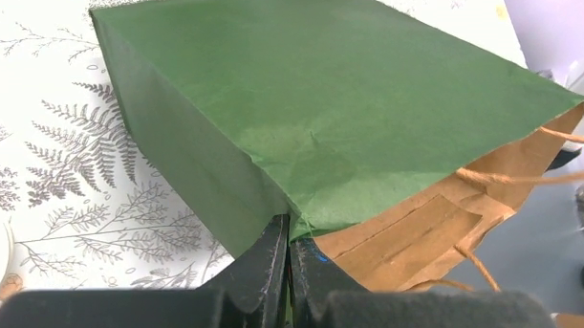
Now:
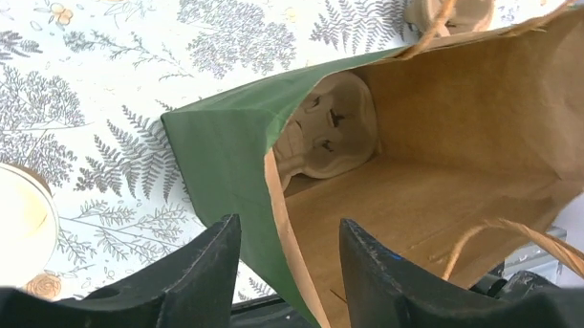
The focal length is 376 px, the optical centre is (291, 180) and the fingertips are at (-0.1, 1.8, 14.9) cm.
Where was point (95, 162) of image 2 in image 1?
[39, 170]
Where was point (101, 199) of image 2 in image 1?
[64, 206]
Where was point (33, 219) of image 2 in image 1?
out of view
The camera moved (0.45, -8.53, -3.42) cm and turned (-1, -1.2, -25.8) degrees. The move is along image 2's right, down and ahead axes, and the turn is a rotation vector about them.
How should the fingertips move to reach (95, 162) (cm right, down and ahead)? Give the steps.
Match in image 1: (39, 170)
Lens distortion: small
With the camera's turn undone = (39, 170) rotated by (1, 1.2, 25.8) degrees = (80, 58)
Shift in y = 58 - 162 = -104 px
Pixels from centre = 58 - 180 = -122 px
Depth = (focal length * move down - pixels from centre * move ahead) / shift = (376 * (-8.53) - (-122) * (-3.42)) / (-104) = (-3207.28 - 417.24) / (-104) = -3624.52 / (-104) = 34.9 cm
Right of the camera ≈ -18.4 cm
Down from the camera ≈ -1.7 cm
Offset = (right, down, depth) - fingertips = (-18.4, -1.7, 34.9) - (-0.1, 1.8, 14.9) = (-18.3, -3.5, 20.0) cm
Is that point where the fingertips would close? no
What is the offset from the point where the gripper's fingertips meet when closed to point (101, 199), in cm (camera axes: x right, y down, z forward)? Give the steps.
Match in image 1: (64, 206)
Lens distortion: small
With the camera's turn undone = (64, 206) rotated by (1, 1.2, 25.8) degrees = (87, 101)
Shift in y = 101 - 199 = -98 px
Pixels from centre = 101 - 180 = -79 px
Depth = (focal length * move down - pixels from centre * move ahead) / shift = (376 * (-8.53) - (-79) * (-3.42)) / (-98) = (-3207.28 - 270.18) / (-98) = -3477.46 / (-98) = 35.5 cm
Right of the camera ≈ -18.1 cm
Down from the camera ≈ 1.8 cm
Offset = (right, down, depth) - fingertips = (-18.1, 1.8, 35.5) - (-0.1, 1.8, 14.9) = (-18.0, 0.0, 20.6) cm
Is that point where the fingertips would close? no
